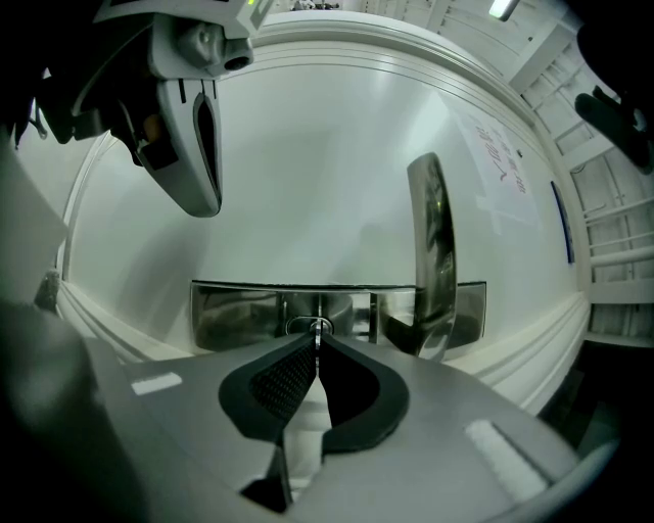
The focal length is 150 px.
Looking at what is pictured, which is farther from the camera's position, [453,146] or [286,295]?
[453,146]

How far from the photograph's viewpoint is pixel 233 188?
5.66 inches

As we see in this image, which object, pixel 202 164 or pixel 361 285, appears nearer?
pixel 202 164

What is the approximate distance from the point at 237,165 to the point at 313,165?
8.8cm

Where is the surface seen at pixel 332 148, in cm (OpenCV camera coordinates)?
(0.8, -12.4, 15.3)

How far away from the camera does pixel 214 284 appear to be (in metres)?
0.129

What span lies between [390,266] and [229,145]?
0.237 metres

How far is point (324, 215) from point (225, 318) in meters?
0.133

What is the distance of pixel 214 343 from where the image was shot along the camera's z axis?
4.68 inches

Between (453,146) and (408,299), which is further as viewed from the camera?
(453,146)

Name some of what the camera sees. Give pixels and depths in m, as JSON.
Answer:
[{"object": "round lock cylinder", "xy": [326, 327], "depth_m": 0.129}, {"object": "shiny metal plate", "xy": [234, 312], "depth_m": 0.123}]

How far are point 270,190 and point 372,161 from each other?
0.378ft

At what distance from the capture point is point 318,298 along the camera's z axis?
0.123 metres

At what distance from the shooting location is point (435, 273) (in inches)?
2.84

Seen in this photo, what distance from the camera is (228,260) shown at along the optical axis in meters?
0.135

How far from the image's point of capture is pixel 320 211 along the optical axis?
0.143 meters

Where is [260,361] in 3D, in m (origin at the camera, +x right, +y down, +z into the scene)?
(-0.030, 0.047, 0.060)

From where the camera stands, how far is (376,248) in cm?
14.0
